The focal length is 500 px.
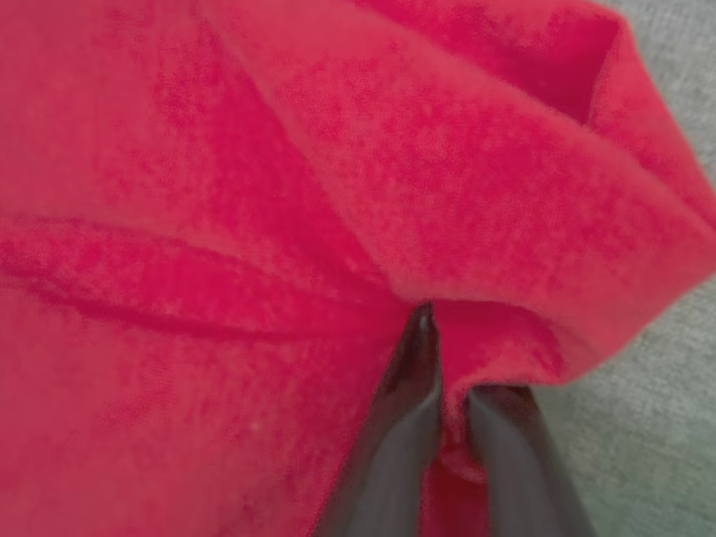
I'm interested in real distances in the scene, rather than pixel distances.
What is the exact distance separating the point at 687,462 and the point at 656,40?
74 mm

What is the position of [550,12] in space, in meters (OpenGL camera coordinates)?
(0.032, 0.042, -0.078)

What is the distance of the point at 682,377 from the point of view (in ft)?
0.259

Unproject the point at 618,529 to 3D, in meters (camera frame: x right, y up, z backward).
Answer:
(0.049, -0.050, -0.087)

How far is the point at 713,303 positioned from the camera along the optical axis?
76 mm

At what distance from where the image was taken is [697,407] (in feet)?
0.258

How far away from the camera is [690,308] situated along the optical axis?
0.254ft

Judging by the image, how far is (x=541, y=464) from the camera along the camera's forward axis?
0.206 ft

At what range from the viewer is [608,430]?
85 millimetres

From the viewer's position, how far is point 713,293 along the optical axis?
75mm

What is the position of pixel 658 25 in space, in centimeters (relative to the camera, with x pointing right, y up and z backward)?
(4.9, 4.0, -7.4)

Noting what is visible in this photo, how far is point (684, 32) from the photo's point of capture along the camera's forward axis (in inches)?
2.88

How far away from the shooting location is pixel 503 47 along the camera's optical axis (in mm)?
82
